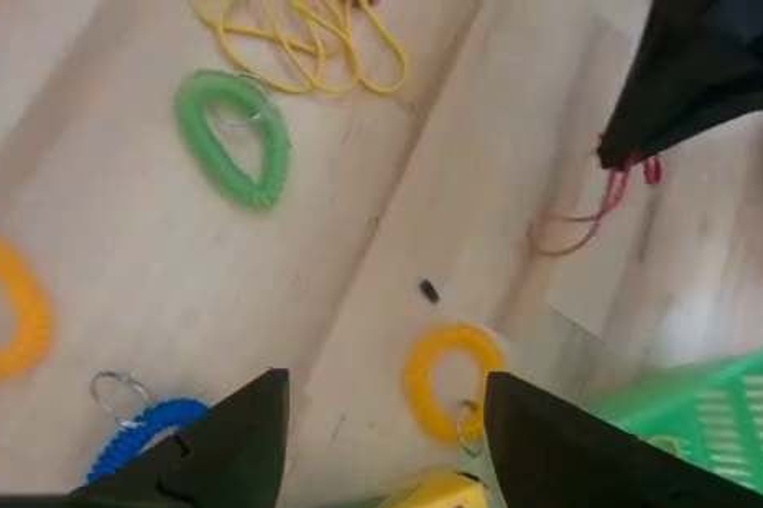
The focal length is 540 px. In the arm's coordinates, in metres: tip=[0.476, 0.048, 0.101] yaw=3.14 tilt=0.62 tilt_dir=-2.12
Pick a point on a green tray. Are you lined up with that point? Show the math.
Green tray: at (730, 411)
Where the gripper would land if lowered vertically: (278, 387)
Gap right in the picture ≈ 0.231 m
Gap up in the picture ≈ -0.012 m
Picture right, in the arm's axes = (cos(yaw), sin(yaw)) = (cos(3.14), sin(3.14)) = (-1.000, 0.002)
Picture up, in the arm's axes = (-sin(yaw), cos(yaw)) = (-0.002, -1.000)
Move = gap right × picture right + gap up × picture up = 0.231 × (-1.000, 0.002) + (-0.012) × (-0.002, -1.000) = (-0.231, 0.012) m
Target = tip + move = (0.476, 0.048) + (-0.231, 0.012) = (0.245, 0.060) m
Distance to move = √((-0.231)² + 0.012²) = 0.231 m
Lined up (within 0.02 m)? 0.231 ≥ 0.02, so no
